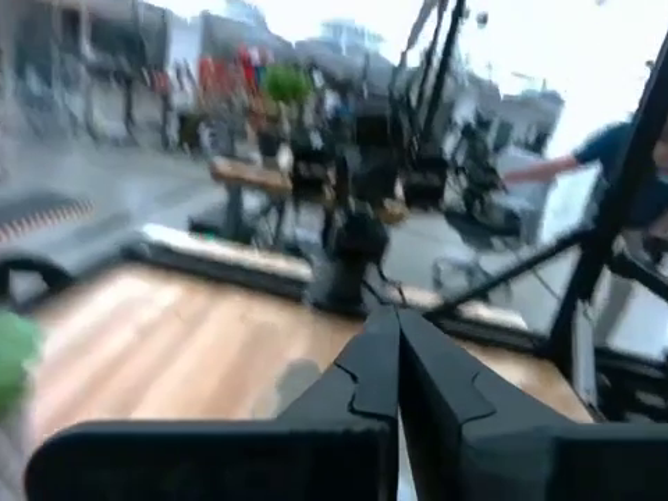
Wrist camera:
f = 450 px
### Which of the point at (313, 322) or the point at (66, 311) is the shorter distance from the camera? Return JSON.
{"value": "point at (66, 311)"}

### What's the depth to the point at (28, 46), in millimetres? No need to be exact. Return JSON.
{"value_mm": 3856}

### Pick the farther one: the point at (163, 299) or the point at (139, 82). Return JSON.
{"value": "point at (139, 82)"}

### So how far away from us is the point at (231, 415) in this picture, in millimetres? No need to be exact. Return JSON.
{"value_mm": 462}

